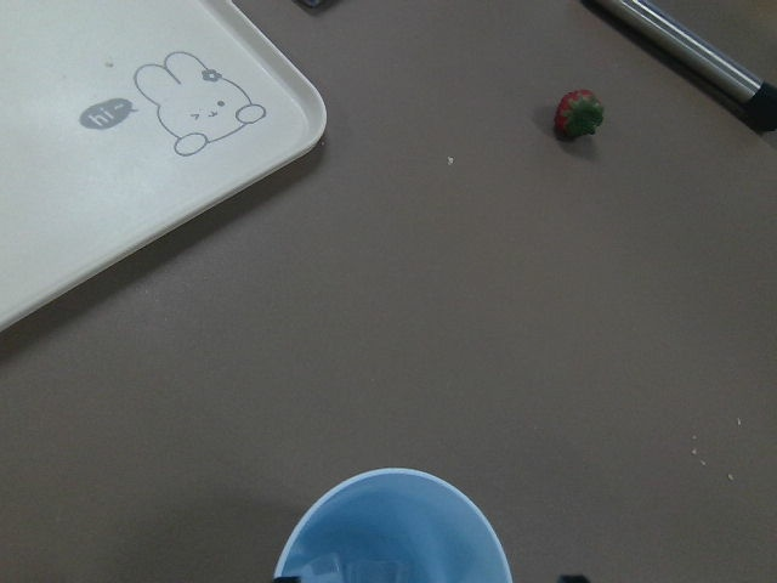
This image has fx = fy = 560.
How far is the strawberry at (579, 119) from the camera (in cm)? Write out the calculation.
Actual size ~ 3.1 cm
Edges: (579, 90), (579, 136)
Apparent size = 136 - 90 = 46 px
Depth = focal length * actual size / apparent size = 560 * 3.1 / 46 = 37.7 cm
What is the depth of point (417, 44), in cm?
39.8
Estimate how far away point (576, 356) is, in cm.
32.7
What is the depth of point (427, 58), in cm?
39.5
